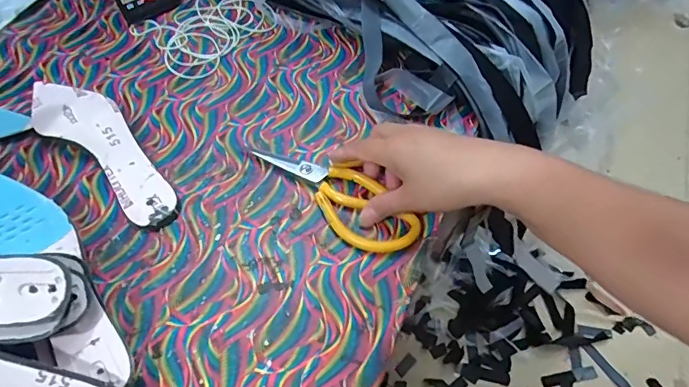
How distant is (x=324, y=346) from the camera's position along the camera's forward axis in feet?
1.167

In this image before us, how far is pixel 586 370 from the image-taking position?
1017 millimetres

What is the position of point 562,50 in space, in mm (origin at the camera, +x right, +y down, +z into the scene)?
(276, -181, 584)

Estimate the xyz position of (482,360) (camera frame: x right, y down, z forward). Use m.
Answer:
(0.302, 0.367, 1.008)

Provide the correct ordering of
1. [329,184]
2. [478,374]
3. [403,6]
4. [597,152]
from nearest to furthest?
[329,184], [403,6], [478,374], [597,152]

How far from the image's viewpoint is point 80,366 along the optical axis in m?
0.327

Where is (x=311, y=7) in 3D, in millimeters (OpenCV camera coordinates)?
(-42, -232, 572)

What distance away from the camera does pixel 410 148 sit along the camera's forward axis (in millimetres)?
368

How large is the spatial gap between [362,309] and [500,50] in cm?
32.4

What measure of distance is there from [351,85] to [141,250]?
27.8 cm

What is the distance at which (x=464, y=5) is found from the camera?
0.524 m

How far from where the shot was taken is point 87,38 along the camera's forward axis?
561mm

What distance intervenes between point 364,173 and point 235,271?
15.0 centimetres

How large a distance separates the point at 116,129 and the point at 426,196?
1.011ft

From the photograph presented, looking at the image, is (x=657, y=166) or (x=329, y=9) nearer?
(x=329, y=9)

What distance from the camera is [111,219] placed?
41.7 centimetres

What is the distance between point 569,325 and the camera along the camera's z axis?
3.419 feet

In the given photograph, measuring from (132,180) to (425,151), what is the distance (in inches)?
10.68

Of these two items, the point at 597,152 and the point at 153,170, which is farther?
the point at 597,152

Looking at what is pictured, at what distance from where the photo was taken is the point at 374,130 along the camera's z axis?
435mm

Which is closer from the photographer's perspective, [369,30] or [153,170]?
[153,170]

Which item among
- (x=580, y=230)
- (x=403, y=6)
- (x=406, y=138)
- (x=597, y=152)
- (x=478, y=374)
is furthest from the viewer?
(x=597, y=152)

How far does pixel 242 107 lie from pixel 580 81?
554 millimetres
